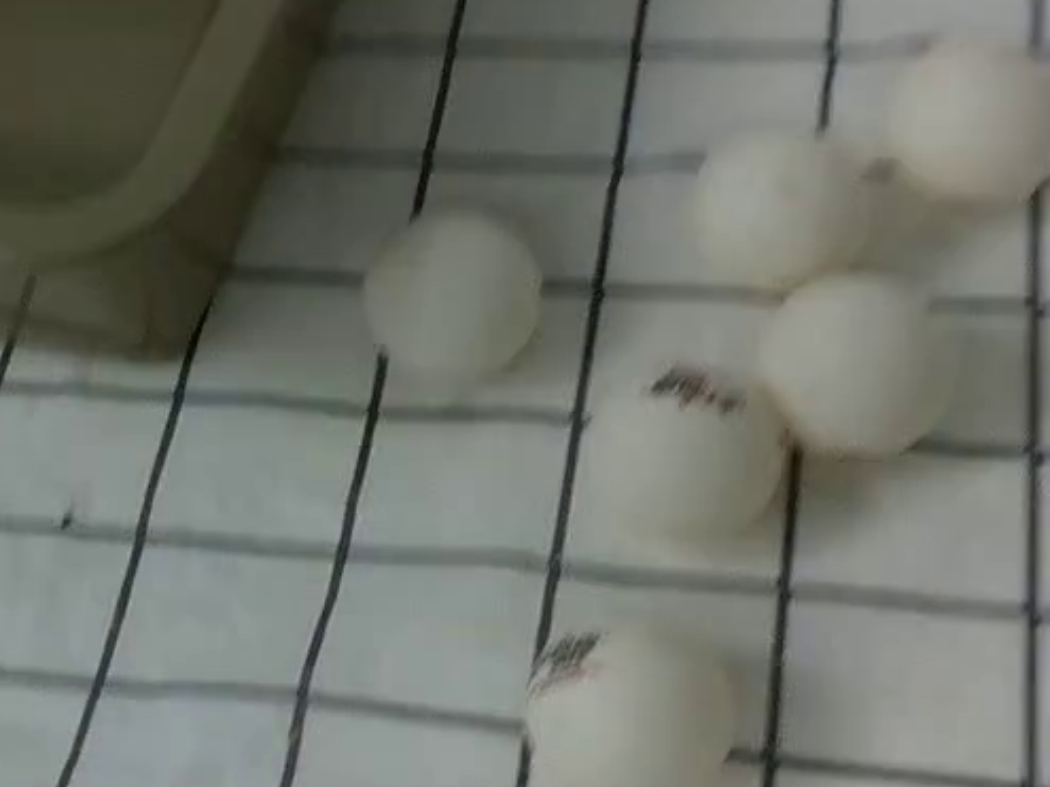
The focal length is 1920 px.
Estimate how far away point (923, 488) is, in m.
0.407
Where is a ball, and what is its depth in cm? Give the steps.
Position in the image: (860, 361)
Edges: (811, 282), (903, 450)
Span in pixels = sqrt((903 - 811)^2 + (450 - 282)^2) = 192 px
Actual span ≈ 3.9 cm
Distance = focal length * actual span / span in pixels = 1920 * 3.9 / 192 = 39.0 cm
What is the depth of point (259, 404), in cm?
45.4
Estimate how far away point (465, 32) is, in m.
0.508
